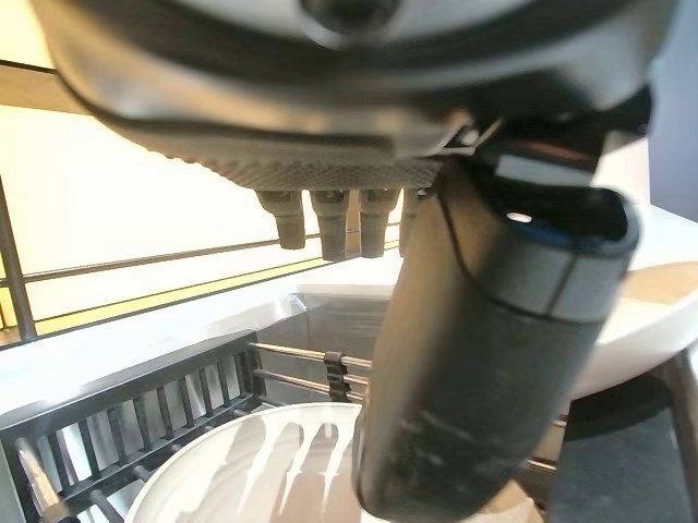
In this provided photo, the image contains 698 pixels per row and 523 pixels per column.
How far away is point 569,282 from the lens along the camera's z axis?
0.050m

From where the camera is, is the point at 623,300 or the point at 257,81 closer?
the point at 257,81

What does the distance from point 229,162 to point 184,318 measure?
349 mm

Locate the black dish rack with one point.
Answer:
(143, 404)

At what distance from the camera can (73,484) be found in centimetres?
26.7

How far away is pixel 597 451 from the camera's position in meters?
0.132

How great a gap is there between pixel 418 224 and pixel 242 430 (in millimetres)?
217

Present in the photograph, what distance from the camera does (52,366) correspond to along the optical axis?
0.274 m

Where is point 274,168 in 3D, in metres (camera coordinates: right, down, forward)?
(-0.020, -0.024, 0.073)

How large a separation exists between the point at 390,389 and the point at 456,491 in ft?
0.088

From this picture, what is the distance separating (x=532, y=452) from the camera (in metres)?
0.068

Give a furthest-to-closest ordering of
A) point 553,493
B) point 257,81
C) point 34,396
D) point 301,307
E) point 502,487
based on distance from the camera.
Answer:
point 301,307, point 34,396, point 553,493, point 502,487, point 257,81

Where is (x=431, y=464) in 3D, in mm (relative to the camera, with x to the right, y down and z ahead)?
(14, 41, 71)

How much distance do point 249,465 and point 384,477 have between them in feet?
0.586

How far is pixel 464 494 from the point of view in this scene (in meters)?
0.074

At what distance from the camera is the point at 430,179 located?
0.074 metres

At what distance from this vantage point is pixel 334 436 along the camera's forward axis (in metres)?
0.250

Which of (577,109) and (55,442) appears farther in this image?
(55,442)
